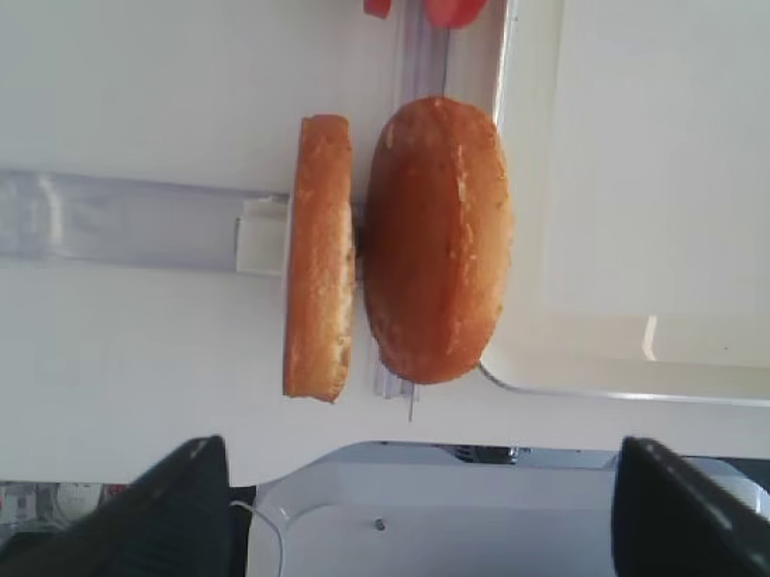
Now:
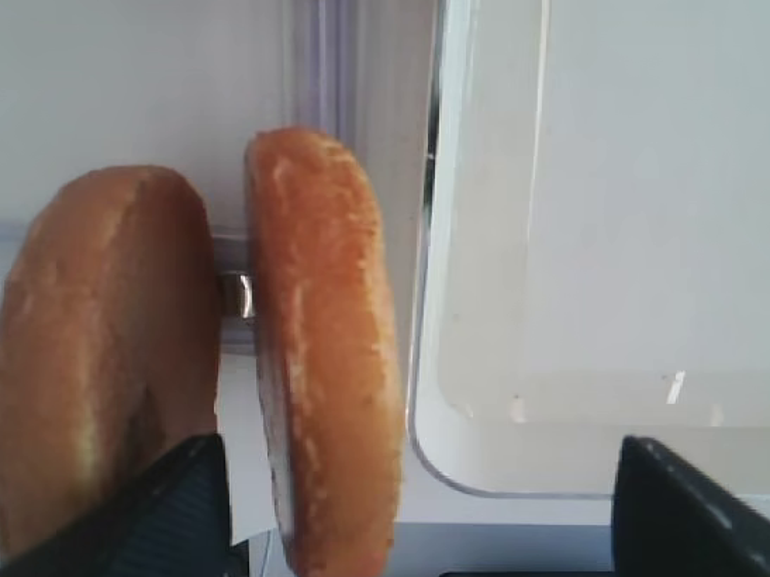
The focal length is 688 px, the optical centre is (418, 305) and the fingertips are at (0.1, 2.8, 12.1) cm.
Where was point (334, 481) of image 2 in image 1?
[479, 250]
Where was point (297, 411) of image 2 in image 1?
[462, 209]
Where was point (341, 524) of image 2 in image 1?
[478, 282]
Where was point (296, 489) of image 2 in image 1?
[456, 258]
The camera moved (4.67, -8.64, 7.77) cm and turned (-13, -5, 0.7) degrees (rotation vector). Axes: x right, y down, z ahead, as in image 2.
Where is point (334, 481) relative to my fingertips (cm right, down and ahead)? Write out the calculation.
Match in image 1: (479, 250)
Lens distortion: small
Without the rotation = (479, 250) rotated by (13, 5, -0.7) degrees = (543, 84)
Shift in y = 84 - 481 = -397 px
Pixels from centre = 84 - 305 = -221 px
Depth = (focal length * move down - pixels from centre * move ahead) / shift = (688 * (-8.64) - (-221) * 7.77) / (-397) = (-5944.32 - (-1717.17)) / (-397) = -4227.15 / (-397) = 10.6 cm
Right of the camera = (x - centre x) * depth / focal length = (334 - 418) * 10.6 / 688 = -1.3 cm
Down from the camera = (y - centre y) * depth / focal length = (481 - 305) * 10.6 / 688 = 2.7 cm
Offset = (right, down, depth) - fingertips = (-1.3, 2.7, 10.6) - (0.1, 2.8, 12.1) = (-1.4, -0.1, -1.5) cm
Is that point where the fingertips would close? yes
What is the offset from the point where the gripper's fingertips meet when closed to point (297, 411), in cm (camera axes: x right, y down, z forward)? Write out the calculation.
Match in image 1: (462, 209)
Lens distortion: small
Without the rotation = (462, 209) rotated by (13, 5, -0.7) degrees = (525, 39)
Shift in y = 39 - 411 = -372 px
Pixels from centre = 39 - 305 = -266 px
Depth = (focal length * move down - pixels from centre * move ahead) / shift = (688 * (-8.64) - (-266) * 7.77) / (-372) = (-5944.32 - (-2066.82)) / (-372) = -3877.5 / (-372) = 10.4 cm
Right of the camera = (x - centre x) * depth / focal length = (297 - 418) * 10.4 / 688 = -1.8 cm
Down from the camera = (y - centre y) * depth / focal length = (411 - 305) * 10.4 / 688 = 1.6 cm
Offset = (right, down, depth) - fingertips = (-1.8, 1.6, 10.4) - (0.1, 2.8, 12.1) = (-1.9, -1.2, -1.7) cm
Is that point where the fingertips would close? maybe
